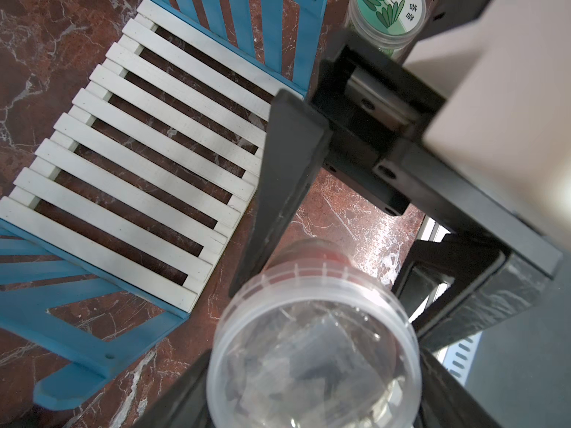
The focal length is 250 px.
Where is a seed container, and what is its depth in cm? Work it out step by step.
Position in the image: (315, 368)
Endpoints: (213, 340), (416, 340)
Apparent size = 416 - 213 = 203 px
True size ≈ 6.1 cm
Distance from the camera = focal length × true size / apparent size = 250 × 6.1 / 203 = 7.5 cm
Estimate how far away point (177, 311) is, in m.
0.26
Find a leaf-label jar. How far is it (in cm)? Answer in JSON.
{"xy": [385, 19], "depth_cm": 26.2}
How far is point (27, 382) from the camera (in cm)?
25.1
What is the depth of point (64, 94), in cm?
28.4
